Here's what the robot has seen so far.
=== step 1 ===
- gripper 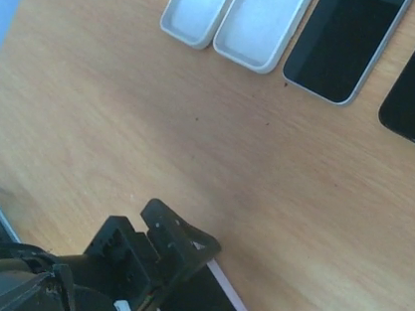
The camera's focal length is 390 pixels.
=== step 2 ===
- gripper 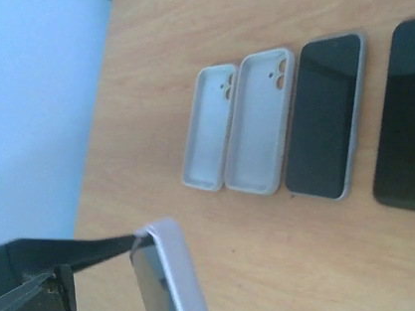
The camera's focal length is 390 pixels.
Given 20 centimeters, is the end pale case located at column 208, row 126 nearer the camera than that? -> No.
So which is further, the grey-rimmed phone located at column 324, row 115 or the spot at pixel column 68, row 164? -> The spot at pixel column 68, row 164.
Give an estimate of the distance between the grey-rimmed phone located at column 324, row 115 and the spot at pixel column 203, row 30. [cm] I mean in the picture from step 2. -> 26.0 centimeters.
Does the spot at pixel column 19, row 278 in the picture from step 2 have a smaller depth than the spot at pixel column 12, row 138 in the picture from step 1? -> Yes.
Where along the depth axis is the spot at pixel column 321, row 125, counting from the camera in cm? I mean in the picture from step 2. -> 34.4 centimeters.
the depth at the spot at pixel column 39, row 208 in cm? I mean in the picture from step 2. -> 83.2 centimeters.
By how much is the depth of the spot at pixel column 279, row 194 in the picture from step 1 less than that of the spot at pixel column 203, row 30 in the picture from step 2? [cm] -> 21.4 centimeters.
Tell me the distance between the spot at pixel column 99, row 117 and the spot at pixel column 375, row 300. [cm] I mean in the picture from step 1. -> 37.0 centimeters.
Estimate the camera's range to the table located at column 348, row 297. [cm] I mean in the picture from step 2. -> 30.7 centimeters.
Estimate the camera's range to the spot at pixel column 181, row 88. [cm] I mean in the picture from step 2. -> 55.7 centimeters.
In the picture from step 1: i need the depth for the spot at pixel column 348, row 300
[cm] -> 27.2 centimeters.
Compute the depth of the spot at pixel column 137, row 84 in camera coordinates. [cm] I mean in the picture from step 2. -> 67.0 centimeters.
